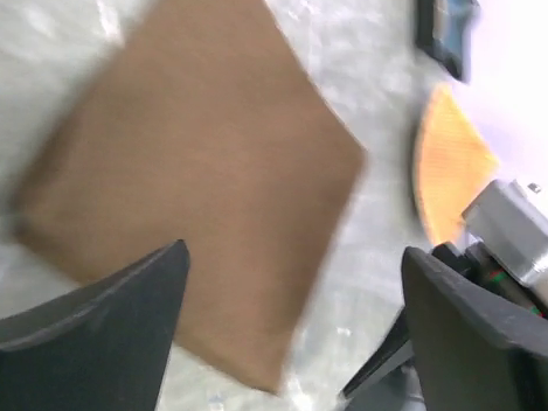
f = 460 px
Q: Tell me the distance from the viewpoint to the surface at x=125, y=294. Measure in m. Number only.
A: 0.105
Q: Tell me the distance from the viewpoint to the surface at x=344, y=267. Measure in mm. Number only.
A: 460
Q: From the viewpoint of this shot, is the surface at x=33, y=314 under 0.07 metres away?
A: No.
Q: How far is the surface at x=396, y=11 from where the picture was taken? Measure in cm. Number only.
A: 53.3
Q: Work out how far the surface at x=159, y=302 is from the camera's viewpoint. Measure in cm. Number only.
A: 12.7
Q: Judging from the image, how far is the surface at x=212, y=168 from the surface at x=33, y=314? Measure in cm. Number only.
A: 22.4
